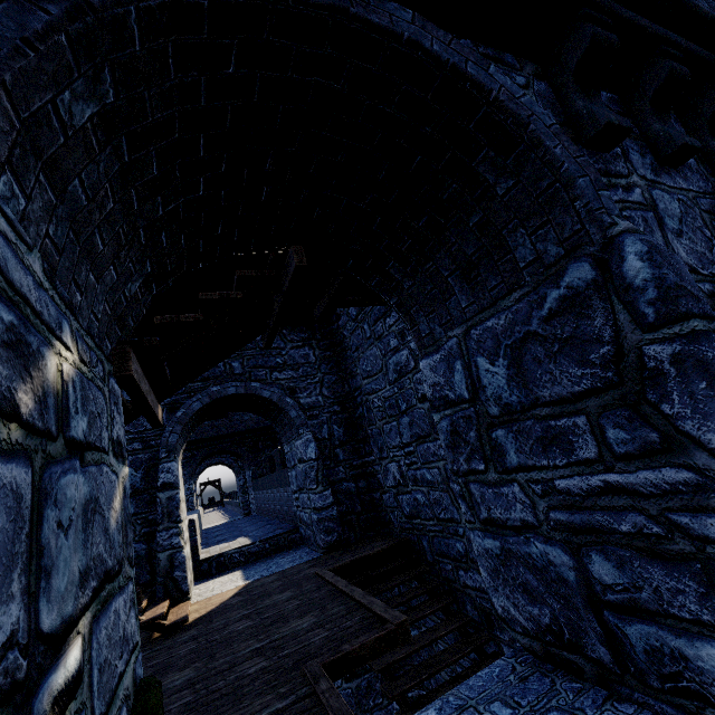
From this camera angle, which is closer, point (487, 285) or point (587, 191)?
point (587, 191)

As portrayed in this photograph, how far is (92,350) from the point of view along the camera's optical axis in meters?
2.03

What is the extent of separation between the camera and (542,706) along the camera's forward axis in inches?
96.8

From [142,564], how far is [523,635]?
719 cm

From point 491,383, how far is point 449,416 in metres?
0.69

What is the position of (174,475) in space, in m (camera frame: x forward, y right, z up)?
(7.64, -3.91, -2.52)

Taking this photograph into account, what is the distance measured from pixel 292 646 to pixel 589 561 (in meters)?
3.61

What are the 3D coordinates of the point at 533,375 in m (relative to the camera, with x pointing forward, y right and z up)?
(2.66, 1.31, -0.14)

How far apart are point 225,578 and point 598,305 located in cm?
964

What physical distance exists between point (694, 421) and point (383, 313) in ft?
20.2

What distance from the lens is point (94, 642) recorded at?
1487mm

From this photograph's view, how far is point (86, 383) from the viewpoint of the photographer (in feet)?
6.04

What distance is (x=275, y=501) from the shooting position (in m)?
13.4

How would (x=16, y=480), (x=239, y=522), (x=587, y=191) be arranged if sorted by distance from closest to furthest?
1. (x=16, y=480)
2. (x=587, y=191)
3. (x=239, y=522)

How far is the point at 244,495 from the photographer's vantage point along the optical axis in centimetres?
2583

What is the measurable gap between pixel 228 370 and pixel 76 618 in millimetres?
8017

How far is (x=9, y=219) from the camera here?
120 cm

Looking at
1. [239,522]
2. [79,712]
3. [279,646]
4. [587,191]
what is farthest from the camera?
[239,522]

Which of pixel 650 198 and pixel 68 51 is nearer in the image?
pixel 68 51

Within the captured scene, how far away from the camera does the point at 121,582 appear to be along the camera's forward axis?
2.03 metres

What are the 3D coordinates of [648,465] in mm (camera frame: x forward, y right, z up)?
(2045, 1665, -617)

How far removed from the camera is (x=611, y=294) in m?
2.12

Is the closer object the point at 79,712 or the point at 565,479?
the point at 79,712
